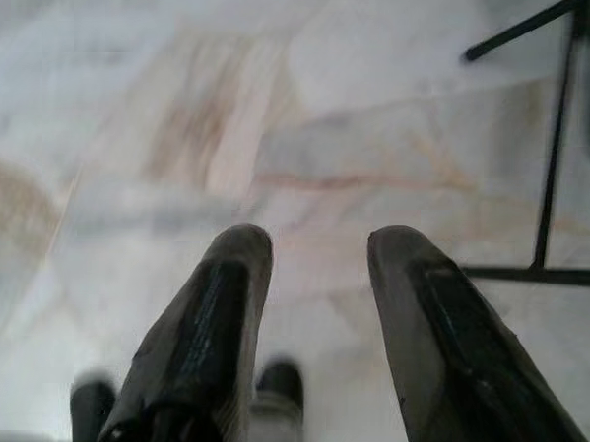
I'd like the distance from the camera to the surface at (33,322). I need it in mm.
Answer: ~663 millimetres
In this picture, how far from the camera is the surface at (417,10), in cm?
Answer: ~83.8 centimetres
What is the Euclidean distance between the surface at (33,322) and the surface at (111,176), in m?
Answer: ~0.280 metres
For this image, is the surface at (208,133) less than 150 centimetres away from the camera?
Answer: yep
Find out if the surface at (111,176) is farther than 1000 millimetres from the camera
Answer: nope
